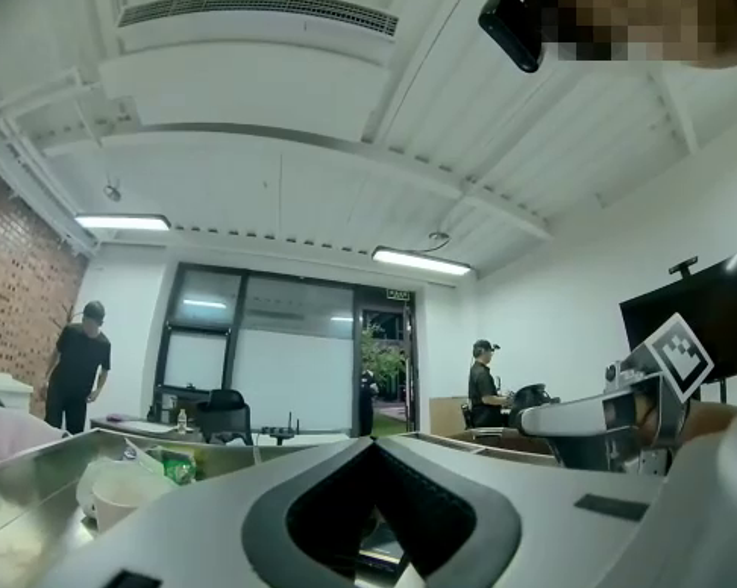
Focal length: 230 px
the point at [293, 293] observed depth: 3.35 m
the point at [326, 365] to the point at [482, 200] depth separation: 0.98 m
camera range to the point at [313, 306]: 3.38 m
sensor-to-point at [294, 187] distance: 2.22 m
